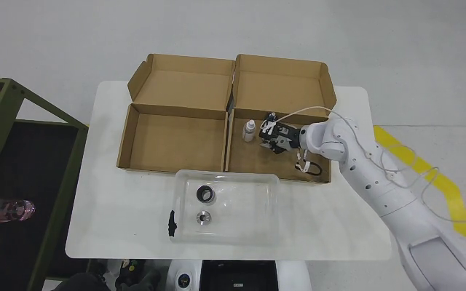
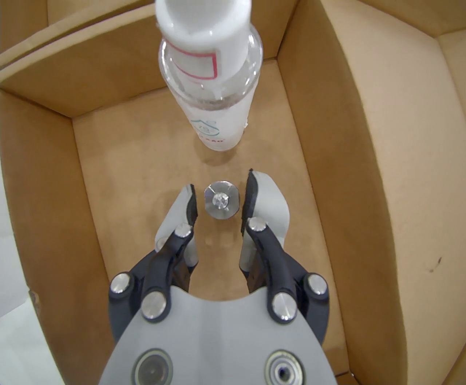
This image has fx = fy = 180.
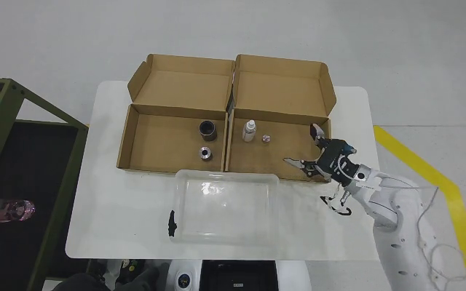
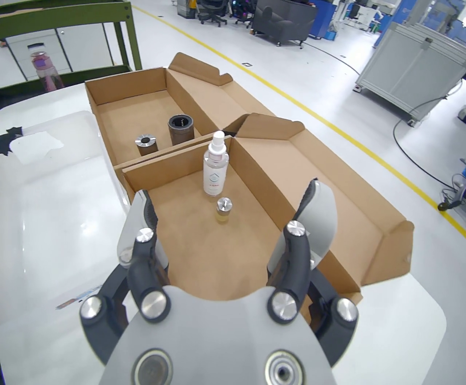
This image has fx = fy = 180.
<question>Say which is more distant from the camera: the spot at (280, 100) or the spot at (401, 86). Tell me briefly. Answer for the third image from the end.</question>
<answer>The spot at (280, 100).</answer>
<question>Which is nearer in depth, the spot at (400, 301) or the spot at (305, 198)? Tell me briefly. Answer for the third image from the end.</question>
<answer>The spot at (400, 301) is the nearer one.</answer>
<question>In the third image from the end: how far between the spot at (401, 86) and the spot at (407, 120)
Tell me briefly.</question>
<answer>Close to 2.4 centimetres.</answer>
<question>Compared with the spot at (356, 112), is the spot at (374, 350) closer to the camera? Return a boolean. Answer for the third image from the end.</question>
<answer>false</answer>
